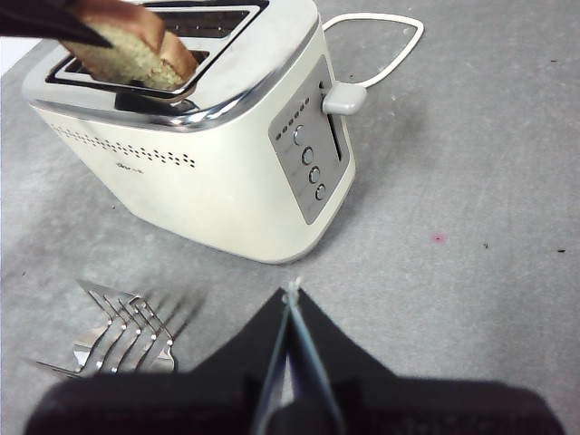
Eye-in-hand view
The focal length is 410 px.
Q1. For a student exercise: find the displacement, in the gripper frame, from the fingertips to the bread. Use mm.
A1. The arm brings its fingertips to the bread by translating the gripper 89 mm to the left, 74 mm up and 151 mm forward.

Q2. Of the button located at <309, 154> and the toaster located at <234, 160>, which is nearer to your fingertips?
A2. Given the button located at <309, 154> and the toaster, the closer one to the gripper is the toaster.

